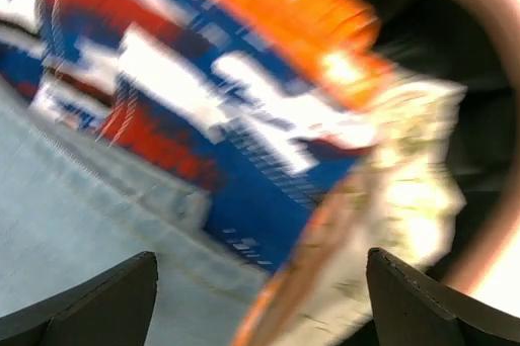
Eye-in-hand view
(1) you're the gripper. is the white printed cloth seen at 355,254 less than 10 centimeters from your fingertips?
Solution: yes
